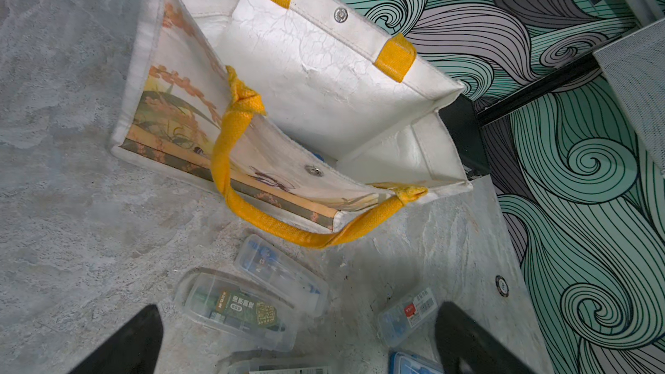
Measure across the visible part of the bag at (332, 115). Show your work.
Physical span ≈ 28.8 cm
Edge pixels: (139, 18), (470, 185)
Span in the image = √((470 - 139)² + (185 - 18)²) = 371 px
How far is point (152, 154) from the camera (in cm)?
32.9
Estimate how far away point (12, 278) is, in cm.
24.0
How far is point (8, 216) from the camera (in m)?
0.25
